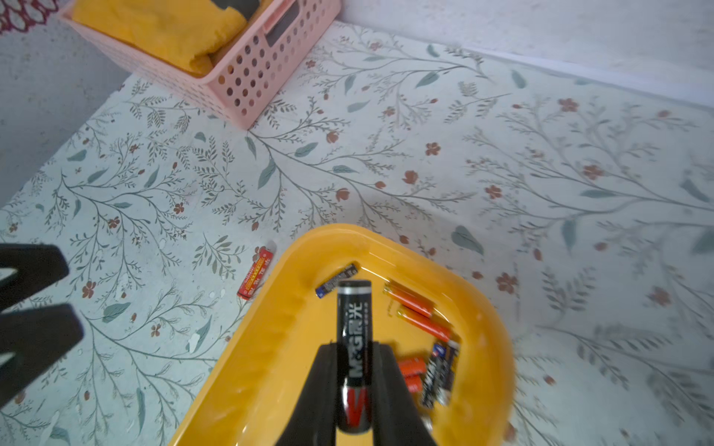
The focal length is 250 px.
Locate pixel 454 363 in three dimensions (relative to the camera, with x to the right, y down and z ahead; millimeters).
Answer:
(80, 107, 198)

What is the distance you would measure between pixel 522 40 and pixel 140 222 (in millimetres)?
515

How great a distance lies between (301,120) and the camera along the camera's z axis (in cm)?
32.5

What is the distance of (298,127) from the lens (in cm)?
32.1

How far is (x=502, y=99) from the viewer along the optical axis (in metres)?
0.28

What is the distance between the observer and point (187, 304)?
26.1 centimetres

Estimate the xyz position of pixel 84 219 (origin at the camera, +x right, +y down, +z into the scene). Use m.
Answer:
(-0.350, 0.002, 0.324)

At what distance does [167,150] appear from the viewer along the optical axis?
0.34 meters

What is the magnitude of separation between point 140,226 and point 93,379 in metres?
0.15

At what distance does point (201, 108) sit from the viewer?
366 mm

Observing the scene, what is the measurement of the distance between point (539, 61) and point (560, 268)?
0.778 feet

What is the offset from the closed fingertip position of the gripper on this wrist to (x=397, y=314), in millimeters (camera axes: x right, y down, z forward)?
(37, 26, 120)

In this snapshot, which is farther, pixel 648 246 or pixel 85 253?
pixel 85 253

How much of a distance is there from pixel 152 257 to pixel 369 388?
0.32 meters

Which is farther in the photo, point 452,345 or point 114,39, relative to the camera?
point 114,39

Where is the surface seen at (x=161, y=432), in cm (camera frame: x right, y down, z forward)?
(-17.0, 17.7, 22.1)

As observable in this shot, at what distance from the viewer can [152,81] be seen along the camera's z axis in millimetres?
392

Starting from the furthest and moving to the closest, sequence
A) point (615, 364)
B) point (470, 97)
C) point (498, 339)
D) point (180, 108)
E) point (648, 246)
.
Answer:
point (180, 108) > point (470, 97) > point (648, 246) > point (615, 364) > point (498, 339)

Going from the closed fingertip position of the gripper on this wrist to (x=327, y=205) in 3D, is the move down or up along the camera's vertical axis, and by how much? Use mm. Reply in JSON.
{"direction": "up", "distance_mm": 64}

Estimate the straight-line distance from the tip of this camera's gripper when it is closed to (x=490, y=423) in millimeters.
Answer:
102

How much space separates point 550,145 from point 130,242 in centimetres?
48.1

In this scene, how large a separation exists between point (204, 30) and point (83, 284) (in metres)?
0.30

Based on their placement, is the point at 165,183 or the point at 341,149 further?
the point at 165,183

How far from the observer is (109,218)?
1.043 ft

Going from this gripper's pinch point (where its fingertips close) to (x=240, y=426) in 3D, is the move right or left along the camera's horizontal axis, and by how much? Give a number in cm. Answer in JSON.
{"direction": "left", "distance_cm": 9.5}

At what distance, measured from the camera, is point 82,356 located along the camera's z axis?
25.8 centimetres

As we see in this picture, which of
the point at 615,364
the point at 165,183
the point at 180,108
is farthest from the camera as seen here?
the point at 180,108
